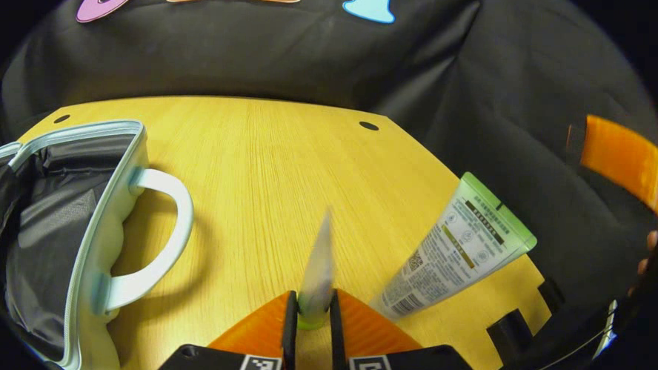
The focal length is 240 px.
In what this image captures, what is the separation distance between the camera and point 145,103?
1.349ft

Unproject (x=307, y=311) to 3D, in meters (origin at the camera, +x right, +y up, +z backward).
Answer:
(-0.012, -0.081, -0.117)

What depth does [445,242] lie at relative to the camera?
0.402 ft

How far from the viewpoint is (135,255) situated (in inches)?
5.96

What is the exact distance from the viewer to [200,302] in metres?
0.143

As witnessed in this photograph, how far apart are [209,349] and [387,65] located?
74.4cm

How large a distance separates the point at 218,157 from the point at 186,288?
216mm

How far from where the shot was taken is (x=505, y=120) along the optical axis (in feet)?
1.720

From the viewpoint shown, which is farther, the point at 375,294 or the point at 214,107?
the point at 214,107

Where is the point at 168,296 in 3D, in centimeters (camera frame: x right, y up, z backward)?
(-12.6, -9.9, -13.5)

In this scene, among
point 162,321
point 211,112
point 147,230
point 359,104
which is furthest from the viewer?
point 359,104

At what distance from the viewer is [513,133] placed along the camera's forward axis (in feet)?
1.658

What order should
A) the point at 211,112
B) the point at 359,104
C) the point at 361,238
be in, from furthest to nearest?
the point at 359,104, the point at 211,112, the point at 361,238

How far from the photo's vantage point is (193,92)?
0.491 metres

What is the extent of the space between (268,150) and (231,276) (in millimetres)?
237

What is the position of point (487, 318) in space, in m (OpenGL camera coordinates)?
(0.197, -0.177, -0.194)

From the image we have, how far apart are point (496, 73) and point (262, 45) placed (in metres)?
0.680

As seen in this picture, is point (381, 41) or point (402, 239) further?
point (381, 41)

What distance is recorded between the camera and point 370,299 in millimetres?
190

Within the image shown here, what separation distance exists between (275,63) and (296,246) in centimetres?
50.7

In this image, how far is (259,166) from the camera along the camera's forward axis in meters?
0.315

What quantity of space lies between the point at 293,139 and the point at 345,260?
273 mm
